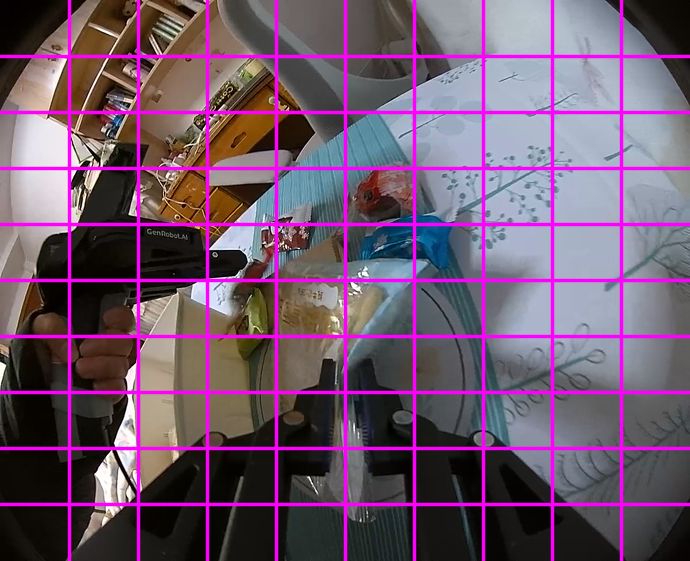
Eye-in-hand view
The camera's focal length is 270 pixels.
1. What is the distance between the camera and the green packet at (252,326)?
0.231 metres
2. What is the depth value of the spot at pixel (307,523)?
0.165 metres
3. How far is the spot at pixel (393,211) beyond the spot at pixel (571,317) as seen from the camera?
0.081 metres
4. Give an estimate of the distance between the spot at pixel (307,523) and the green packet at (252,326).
0.189 metres
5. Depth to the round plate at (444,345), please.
0.158 metres
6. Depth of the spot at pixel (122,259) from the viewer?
0.126 metres
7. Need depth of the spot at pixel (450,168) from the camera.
0.193 metres
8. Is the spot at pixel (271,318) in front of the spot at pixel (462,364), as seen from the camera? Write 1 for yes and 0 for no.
0
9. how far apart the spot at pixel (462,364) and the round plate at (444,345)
0.017 metres
